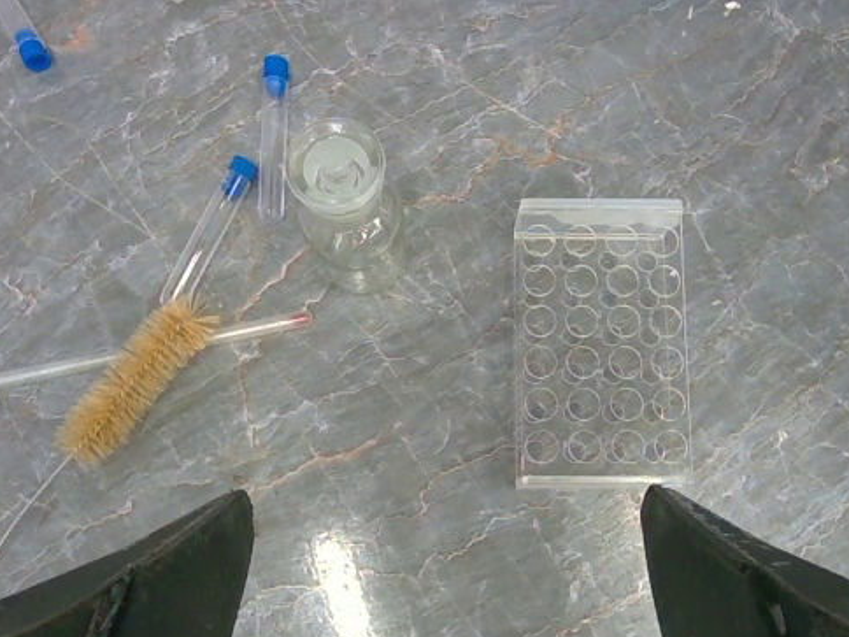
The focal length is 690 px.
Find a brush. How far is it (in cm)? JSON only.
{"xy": [176, 330], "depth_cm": 31.9}
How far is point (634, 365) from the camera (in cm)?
31.1
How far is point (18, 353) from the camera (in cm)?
33.8
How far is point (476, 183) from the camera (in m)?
0.352
